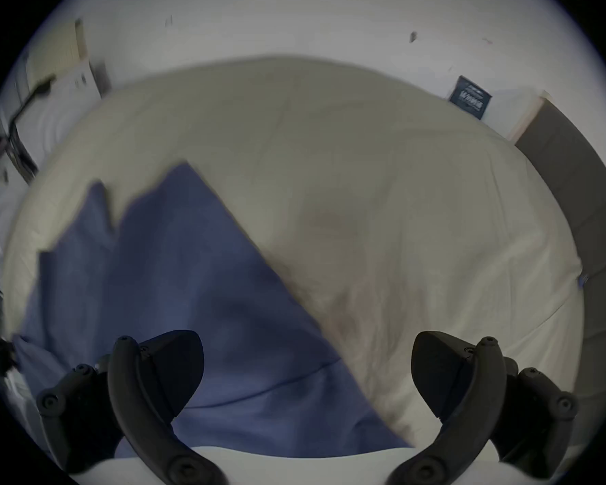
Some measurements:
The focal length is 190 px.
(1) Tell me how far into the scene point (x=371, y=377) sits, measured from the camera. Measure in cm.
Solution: Maybe 13.0 centimetres.
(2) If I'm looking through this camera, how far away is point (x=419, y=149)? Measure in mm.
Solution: Roughly 206 millimetres.
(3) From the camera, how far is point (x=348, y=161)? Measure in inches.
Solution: Estimated at 7.5 inches.
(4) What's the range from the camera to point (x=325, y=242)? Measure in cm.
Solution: Roughly 16.5 centimetres.
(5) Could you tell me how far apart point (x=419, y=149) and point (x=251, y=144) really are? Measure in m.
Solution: They're about 0.211 metres apart.
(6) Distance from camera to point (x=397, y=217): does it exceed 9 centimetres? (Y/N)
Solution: Y
